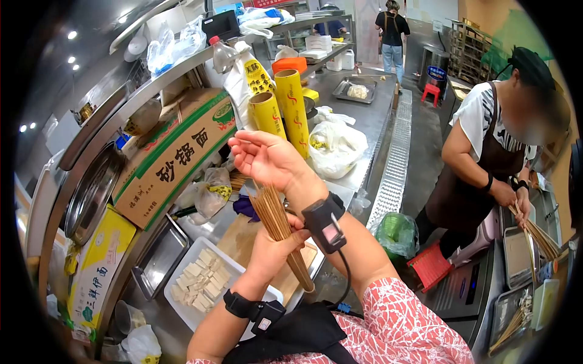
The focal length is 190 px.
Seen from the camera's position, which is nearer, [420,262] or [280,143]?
[280,143]

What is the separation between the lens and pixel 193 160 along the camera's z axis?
1.558ft

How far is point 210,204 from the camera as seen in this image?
709mm

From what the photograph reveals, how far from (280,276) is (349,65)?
1910mm

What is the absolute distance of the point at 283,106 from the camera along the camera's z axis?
642mm

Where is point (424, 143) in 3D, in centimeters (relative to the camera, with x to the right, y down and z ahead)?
(156.4, -53.3, 191.0)

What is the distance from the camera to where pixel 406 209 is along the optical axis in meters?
1.642

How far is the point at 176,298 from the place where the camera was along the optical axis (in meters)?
0.430

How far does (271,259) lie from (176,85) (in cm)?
73.6

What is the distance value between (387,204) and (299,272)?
4.955ft

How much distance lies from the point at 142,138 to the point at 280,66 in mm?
751

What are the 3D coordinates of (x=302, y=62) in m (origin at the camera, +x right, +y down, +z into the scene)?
(0.015, -0.634, 0.802)

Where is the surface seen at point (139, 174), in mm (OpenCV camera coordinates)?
(-389, -30, 331)

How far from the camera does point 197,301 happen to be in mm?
473

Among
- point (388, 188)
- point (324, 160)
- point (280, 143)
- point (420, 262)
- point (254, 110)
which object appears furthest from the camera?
point (388, 188)

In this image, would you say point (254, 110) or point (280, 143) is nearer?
point (280, 143)

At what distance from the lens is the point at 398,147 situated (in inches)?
81.96

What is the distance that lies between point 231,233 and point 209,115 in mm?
449

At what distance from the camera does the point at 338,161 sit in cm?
69.7

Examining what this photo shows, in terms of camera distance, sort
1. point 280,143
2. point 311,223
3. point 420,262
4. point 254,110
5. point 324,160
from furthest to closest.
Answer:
point 420,262
point 324,160
point 254,110
point 280,143
point 311,223

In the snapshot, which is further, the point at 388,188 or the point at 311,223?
the point at 388,188

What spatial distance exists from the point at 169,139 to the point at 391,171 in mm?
1992

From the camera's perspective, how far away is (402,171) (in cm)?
186.8
